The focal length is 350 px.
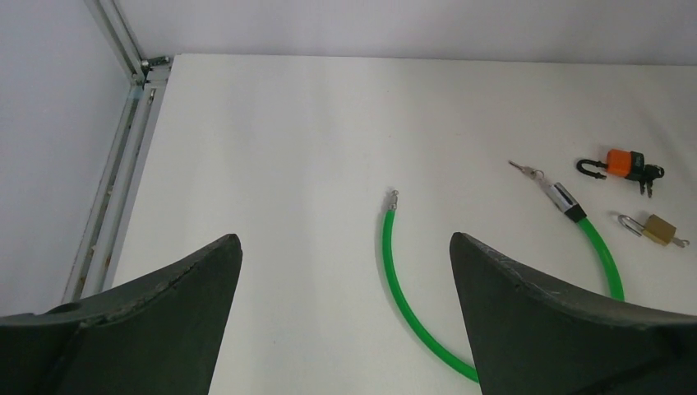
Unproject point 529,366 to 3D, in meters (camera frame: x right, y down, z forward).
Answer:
(0.043, 0.041, 0.085)

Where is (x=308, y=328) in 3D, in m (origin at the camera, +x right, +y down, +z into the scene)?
(-0.046, 0.141, 0.380)

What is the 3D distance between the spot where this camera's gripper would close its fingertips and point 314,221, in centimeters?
30.2

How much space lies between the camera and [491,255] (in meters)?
0.115

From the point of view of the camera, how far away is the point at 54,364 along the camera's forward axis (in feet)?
0.181

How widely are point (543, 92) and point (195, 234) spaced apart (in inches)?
23.80

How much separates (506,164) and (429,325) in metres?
0.273

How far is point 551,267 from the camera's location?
1.451 feet

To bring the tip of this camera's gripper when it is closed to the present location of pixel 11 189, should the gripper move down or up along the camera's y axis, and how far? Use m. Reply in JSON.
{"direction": "up", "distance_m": 0.026}

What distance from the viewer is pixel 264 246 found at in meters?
0.425

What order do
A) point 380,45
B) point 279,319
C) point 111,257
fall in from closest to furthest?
point 279,319
point 111,257
point 380,45

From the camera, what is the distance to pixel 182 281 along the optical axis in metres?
0.096

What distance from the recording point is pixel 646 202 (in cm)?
50.8

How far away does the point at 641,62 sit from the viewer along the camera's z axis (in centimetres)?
69.1

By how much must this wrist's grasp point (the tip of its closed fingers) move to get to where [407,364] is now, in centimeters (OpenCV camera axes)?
(6.2, 15.7, 22.1)

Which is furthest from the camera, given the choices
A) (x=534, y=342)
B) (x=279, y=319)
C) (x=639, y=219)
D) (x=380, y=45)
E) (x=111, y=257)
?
(x=380, y=45)

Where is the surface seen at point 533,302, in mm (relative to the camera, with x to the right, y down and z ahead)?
(43, 25, 83)

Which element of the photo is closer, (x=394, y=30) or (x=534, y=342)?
(x=534, y=342)

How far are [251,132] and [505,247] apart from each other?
381 millimetres

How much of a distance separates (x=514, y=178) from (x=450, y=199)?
0.109 metres

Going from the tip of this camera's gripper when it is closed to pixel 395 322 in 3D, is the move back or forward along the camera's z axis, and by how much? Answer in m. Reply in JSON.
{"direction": "forward", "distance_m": 0.242}

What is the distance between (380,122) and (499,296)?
46.7 cm

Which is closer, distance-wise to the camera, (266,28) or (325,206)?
(325,206)

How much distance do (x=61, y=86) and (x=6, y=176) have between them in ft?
0.455

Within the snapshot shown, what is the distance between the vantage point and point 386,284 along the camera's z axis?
0.413m

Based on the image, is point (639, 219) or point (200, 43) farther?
point (200, 43)

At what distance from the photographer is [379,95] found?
57.6 cm
